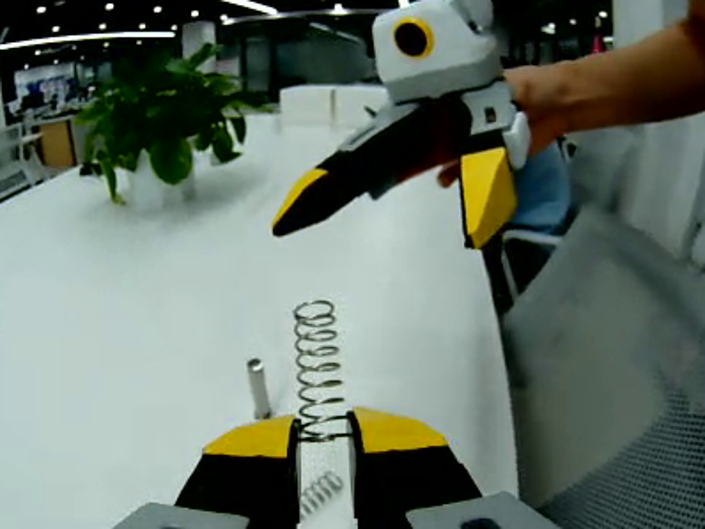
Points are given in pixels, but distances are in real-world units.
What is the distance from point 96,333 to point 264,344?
0.192 meters

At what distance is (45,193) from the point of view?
0.749m

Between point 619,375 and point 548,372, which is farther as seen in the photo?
point 548,372

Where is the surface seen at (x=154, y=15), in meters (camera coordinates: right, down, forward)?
(-3.090, -4.010, 4.414)

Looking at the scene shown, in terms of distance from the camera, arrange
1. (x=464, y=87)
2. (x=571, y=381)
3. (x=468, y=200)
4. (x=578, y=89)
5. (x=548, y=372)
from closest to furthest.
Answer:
(x=468, y=200), (x=464, y=87), (x=578, y=89), (x=571, y=381), (x=548, y=372)

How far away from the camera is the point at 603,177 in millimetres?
1050

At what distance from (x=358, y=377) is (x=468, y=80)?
0.252 metres

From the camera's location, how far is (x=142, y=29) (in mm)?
4461

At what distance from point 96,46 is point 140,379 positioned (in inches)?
263.41

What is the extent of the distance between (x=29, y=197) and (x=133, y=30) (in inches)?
227.01

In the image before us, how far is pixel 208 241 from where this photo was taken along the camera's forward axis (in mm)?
532

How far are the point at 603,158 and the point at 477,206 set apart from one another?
4.208 ft

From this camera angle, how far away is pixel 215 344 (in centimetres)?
34.6

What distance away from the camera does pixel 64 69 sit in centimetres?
414.2

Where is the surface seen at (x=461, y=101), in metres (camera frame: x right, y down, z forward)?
(0.070, -0.100, 0.212)

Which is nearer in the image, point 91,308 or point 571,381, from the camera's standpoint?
point 571,381

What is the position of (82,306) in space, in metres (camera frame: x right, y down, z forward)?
(-0.327, 0.057, 0.370)

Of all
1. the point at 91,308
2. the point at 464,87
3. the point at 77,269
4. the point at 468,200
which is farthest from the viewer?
the point at 77,269

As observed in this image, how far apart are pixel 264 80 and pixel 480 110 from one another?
5847 millimetres

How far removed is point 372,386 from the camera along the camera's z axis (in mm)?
313

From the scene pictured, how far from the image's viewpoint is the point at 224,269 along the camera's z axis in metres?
0.465

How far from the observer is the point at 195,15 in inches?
181.92

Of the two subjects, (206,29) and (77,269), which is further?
(206,29)
